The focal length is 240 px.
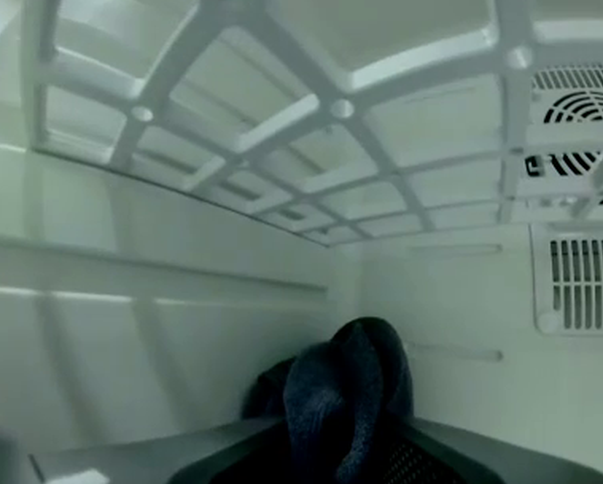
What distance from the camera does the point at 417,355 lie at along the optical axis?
4.74 inches

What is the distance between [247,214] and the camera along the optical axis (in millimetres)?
116

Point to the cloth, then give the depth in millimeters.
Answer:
(341, 405), 73 millimeters

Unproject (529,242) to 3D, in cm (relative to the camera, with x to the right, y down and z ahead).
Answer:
(12.2, -0.6, 9.8)

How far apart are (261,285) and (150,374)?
0.061 metres

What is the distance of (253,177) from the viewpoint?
119 millimetres

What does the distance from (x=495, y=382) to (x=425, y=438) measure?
0.239 feet

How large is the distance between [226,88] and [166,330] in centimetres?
11.1

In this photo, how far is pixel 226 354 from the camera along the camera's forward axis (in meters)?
0.094

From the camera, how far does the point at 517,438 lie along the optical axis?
6.7 cm

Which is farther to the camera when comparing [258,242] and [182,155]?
[258,242]

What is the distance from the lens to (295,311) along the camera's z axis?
128 mm

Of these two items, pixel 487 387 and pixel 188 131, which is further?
pixel 487 387

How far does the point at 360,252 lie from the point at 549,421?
0.516 feet

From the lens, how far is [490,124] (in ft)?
0.404

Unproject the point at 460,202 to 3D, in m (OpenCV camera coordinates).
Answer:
(0.059, -0.017, 0.081)

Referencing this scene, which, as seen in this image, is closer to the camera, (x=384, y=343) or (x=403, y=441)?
(x=403, y=441)

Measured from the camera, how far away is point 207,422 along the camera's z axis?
0.080m
